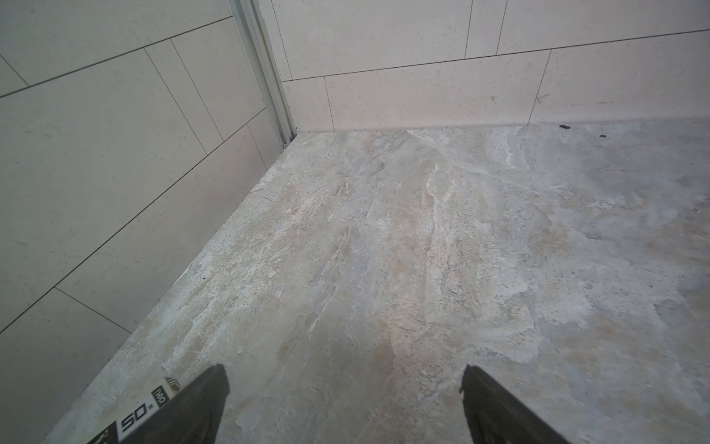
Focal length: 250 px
Need depth of the point at (572, 291) from the camera. Answer in a sentence. The point at (572, 291) lies at roughly 177 millimeters from the camera.
Need depth of the point at (468, 209) from the camera. Answer in a sentence. The point at (468, 209) lies at roughly 247 millimeters from the camera.
Need depth of the point at (533, 374) from the camera. Answer in a sentence. The point at (533, 374) lies at roughly 149 millimeters from the camera.
Need depth of the point at (305, 204) from the camera. Answer in a sentence. The point at (305, 204) lies at roughly 305 millimeters from the camera.
Need depth of the point at (162, 285) from the camera. Answer in a sentence. The point at (162, 285) lies at roughly 290 millimeters from the camera.
Need depth of the point at (496, 282) from the camera. Answer in a sentence. The point at (496, 282) lies at roughly 191 millimeters from the camera.
